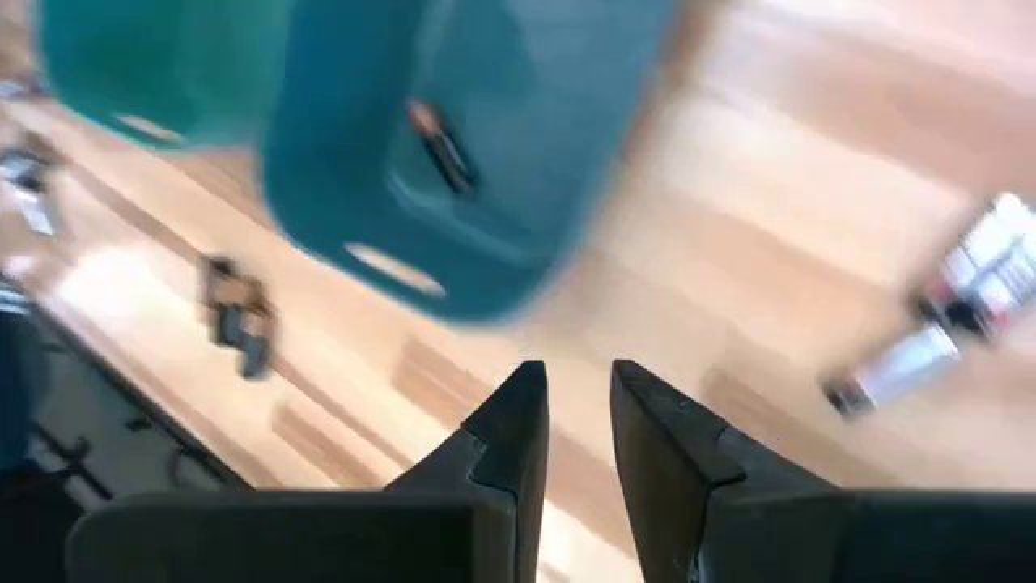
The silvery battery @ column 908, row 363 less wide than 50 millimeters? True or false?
True.
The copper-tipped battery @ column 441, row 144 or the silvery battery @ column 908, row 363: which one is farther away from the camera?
The copper-tipped battery.
